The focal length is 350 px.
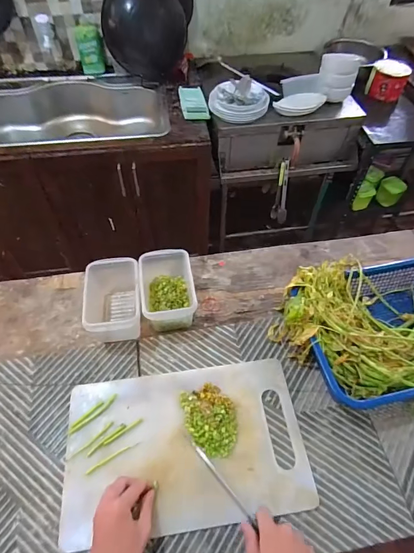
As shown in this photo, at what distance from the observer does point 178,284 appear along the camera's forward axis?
0.782 meters

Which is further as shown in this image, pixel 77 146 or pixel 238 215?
pixel 238 215

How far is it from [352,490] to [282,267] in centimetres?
45.0

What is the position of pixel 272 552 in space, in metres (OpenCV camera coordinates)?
(0.086, 0.362, 0.458)

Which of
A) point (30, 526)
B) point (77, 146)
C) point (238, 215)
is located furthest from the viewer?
point (238, 215)

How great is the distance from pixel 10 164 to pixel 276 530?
1.360 m

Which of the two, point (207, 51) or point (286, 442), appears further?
point (207, 51)

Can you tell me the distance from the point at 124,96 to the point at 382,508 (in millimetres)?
1753

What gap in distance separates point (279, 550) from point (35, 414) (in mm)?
454

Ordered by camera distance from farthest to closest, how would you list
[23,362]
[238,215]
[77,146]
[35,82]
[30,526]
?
[238,215] → [35,82] → [77,146] → [23,362] → [30,526]

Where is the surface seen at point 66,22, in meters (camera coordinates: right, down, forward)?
(-0.571, -1.031, 1.418)

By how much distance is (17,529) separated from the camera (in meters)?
0.533

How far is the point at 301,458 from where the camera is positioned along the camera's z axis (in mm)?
584

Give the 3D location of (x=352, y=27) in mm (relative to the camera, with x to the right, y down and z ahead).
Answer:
(652, -1114, 1562)

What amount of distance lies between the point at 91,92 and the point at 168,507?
1.651 meters

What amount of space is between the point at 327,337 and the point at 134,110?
1.497 meters

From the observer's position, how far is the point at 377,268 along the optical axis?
2.346 ft

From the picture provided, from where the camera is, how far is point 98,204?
1452 mm

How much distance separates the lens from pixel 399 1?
1.505m

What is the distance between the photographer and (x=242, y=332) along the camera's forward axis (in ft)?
2.381

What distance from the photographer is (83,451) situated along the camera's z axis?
1.916 feet

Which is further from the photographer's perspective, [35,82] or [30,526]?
[35,82]

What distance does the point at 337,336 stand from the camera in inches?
25.16
